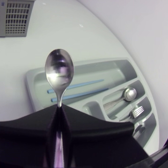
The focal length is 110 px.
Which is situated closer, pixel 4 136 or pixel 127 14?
pixel 4 136

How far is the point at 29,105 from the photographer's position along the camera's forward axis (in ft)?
0.59

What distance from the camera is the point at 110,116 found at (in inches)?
9.86

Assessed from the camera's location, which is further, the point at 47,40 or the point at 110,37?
the point at 110,37

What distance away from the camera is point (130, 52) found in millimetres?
588

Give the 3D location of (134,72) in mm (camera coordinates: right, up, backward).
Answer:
(189, 41, -362)

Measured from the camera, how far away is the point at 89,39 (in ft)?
1.33

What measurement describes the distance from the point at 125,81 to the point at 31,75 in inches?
13.09

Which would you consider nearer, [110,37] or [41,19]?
[41,19]

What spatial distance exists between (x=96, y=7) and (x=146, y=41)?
0.42 m

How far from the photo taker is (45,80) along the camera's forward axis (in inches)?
8.32

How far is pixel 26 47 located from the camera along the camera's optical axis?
0.23m

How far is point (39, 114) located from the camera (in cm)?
6.7

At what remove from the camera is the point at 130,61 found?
374 millimetres

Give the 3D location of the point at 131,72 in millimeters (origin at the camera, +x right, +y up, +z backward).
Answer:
(182, 40, -369)

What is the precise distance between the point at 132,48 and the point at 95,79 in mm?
421

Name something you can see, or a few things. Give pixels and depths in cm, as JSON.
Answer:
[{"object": "spoon", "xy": [59, 75], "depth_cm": 10.0}]

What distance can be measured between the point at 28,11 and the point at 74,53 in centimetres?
18.4
